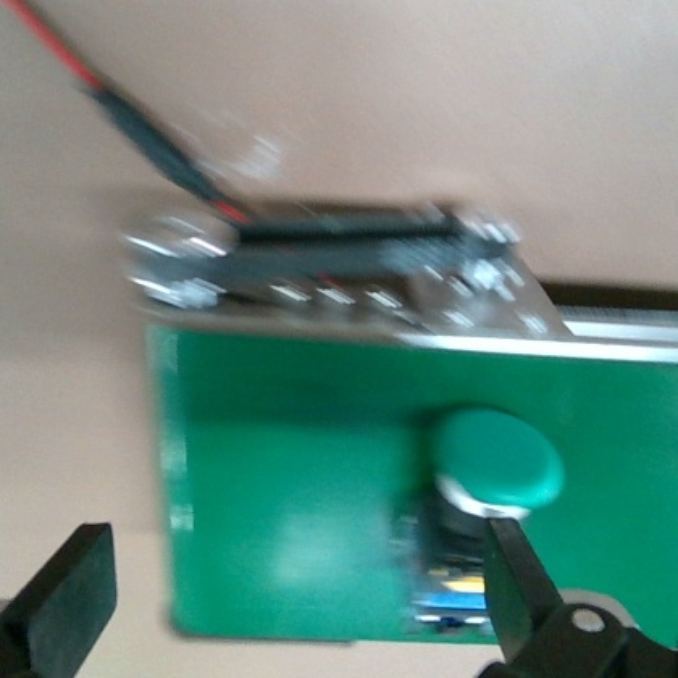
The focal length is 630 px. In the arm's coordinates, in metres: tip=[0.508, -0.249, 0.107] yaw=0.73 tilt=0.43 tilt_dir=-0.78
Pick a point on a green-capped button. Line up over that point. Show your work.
Green-capped button: pixel (493, 459)
Spot straight below the gripper: (305, 416)
Gap right in the picture: about 0.060 m
Gap up in the picture: about -0.008 m
Picture right, in the arm's axes = (cos(yaw), sin(yaw)) = (cos(0.73), sin(0.73)) = (0.745, 0.667)
Picture up, in the arm's axes = (-sin(yaw), cos(yaw)) = (-0.667, 0.745)
Move = gap right * picture right + gap up * picture up = 0.060 * (0.745, 0.667) + (-0.008) * (-0.667, 0.745) = (0.050, 0.034) m
Goal = tip + move = (0.508, -0.249) + (0.050, 0.034) = (0.558, -0.215) m
Distance to move = sqrt(0.050^2 + 0.034^2) = 0.060 m
Lined up to begin with (within 0.02 m)? 0.060 >= 0.02, so no
